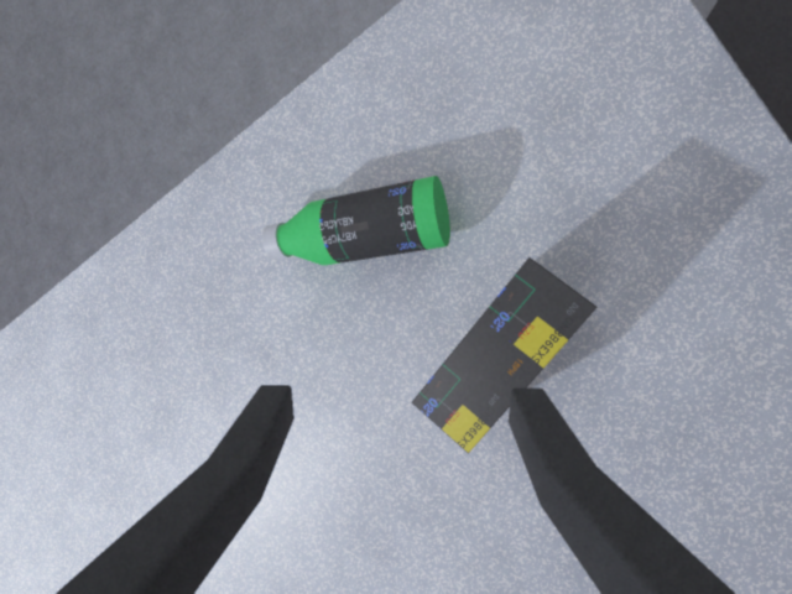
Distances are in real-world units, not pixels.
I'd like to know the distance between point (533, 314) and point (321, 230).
16.8 centimetres
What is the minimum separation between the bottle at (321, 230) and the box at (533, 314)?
5.5 centimetres
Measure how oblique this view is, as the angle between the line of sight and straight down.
18 deg
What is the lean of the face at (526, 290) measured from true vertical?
90 deg
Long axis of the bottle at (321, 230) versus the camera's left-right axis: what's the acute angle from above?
7 deg
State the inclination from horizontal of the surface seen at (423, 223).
24 deg
